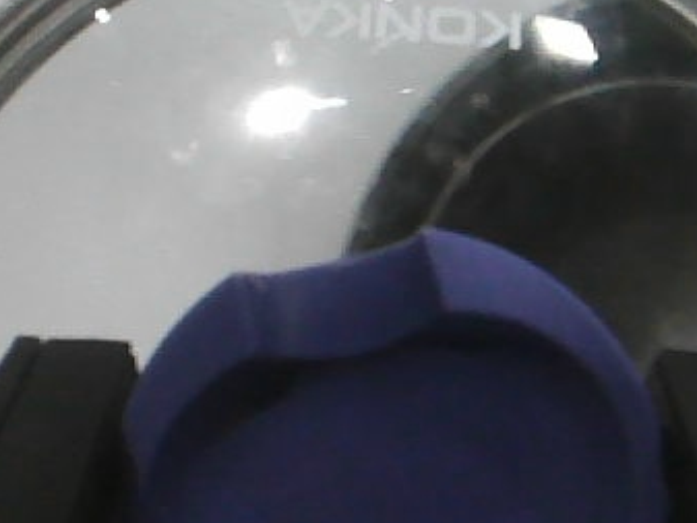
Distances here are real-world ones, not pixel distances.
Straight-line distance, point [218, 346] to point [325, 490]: 1.8 centimetres.
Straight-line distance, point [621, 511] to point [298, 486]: 3.0 centimetres.
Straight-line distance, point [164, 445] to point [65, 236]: 20.1 centimetres.
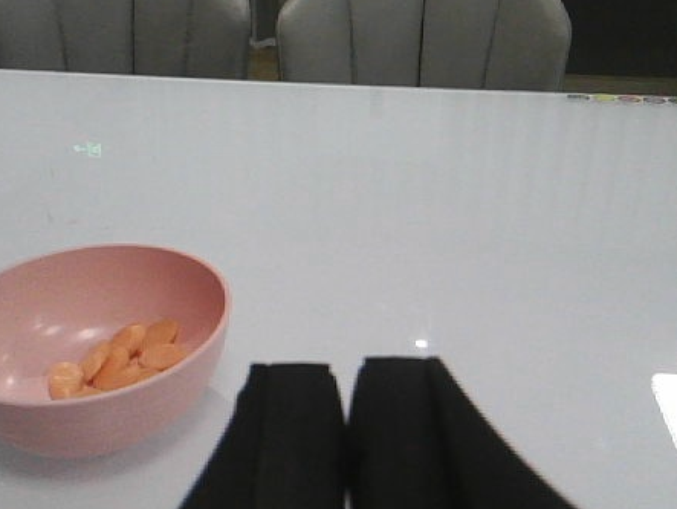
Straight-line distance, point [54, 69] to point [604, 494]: 128.3 centimetres.
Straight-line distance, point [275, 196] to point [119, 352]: 24.9 centimetres.
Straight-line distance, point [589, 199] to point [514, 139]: 13.9 centimetres.
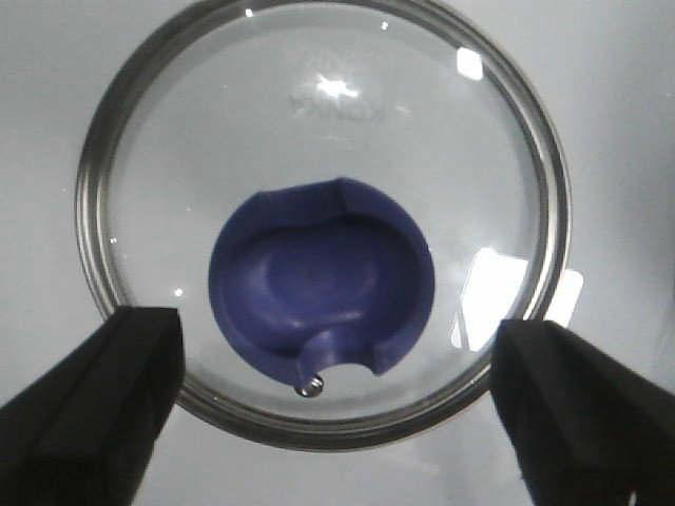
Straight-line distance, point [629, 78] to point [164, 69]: 16.3 centimetres.
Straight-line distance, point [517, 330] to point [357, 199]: 5.1 centimetres.
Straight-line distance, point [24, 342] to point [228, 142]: 11.5 centimetres.
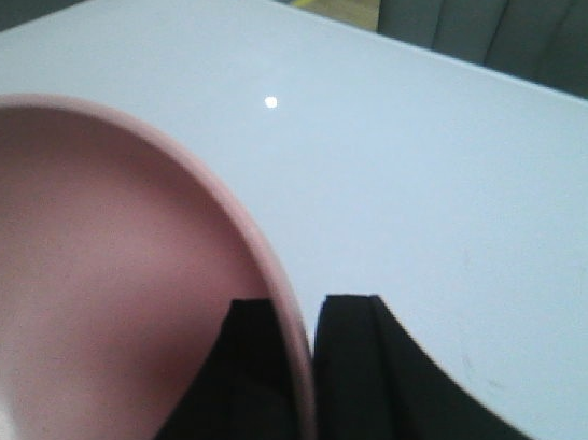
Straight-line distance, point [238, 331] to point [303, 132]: 43.1 centimetres.
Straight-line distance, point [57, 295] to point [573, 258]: 38.8 centimetres.
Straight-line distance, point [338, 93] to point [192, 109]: 16.1 centimetres.
